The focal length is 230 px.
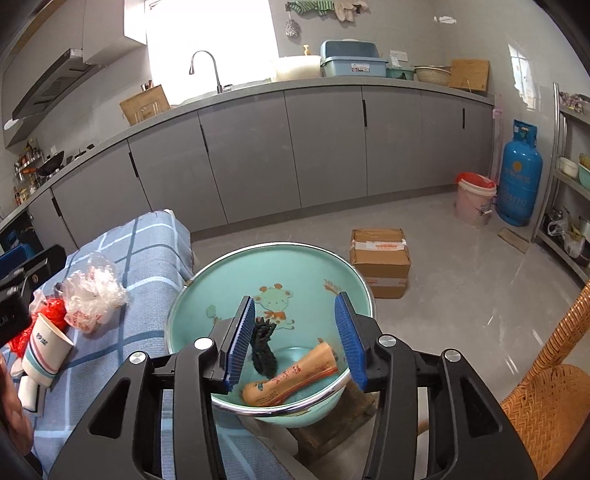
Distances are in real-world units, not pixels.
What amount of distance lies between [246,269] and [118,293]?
178 mm

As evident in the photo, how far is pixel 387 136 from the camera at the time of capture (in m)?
1.116

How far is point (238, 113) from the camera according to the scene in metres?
0.951

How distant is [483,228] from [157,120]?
6.155 ft

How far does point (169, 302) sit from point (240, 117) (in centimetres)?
97.9

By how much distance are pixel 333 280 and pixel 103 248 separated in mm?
485

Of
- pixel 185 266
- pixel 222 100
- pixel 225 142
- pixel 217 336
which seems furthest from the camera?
pixel 225 142

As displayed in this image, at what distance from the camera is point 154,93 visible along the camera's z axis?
3.556ft

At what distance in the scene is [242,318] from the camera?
9.5 centimetres

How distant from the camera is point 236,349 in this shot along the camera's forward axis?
0.254 ft

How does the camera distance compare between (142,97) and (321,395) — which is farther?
(142,97)

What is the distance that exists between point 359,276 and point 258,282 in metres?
0.157

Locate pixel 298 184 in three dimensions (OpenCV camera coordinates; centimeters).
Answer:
(2.0, -29.7, 120.8)

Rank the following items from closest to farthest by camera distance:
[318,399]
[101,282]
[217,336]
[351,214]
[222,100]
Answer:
[217,336] < [318,399] < [101,282] < [222,100] < [351,214]

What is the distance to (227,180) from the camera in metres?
1.126

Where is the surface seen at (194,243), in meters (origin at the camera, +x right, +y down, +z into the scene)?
(-0.606, 0.018, 1.293)

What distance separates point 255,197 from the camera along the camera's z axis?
3.957 ft

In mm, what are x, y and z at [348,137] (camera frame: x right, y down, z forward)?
(281, -540, 1097)

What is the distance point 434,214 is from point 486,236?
369 mm

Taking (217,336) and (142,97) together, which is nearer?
(217,336)

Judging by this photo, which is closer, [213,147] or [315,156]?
[213,147]

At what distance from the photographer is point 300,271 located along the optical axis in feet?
1.013

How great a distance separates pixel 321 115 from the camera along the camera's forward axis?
1015 mm
